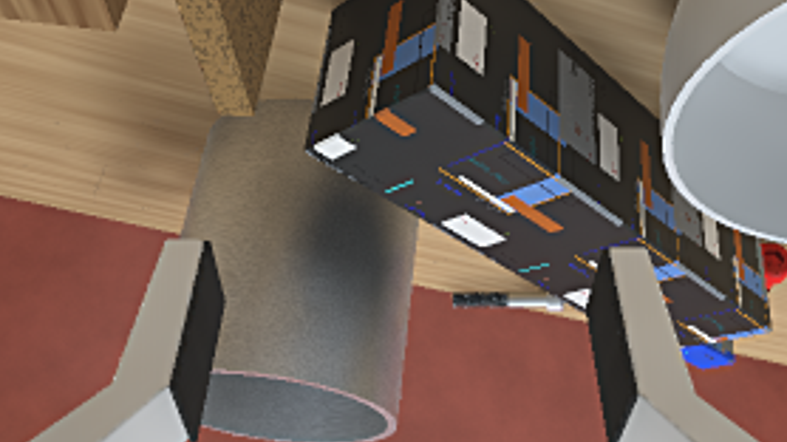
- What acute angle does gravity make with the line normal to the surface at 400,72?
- 90 deg
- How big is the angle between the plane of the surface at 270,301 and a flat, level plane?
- 90 deg
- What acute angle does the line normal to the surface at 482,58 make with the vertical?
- 90 deg
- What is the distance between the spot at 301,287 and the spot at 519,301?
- 169 mm
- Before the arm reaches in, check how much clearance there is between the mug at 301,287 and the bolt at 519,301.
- 77 mm
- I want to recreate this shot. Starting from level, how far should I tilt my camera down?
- 28 deg
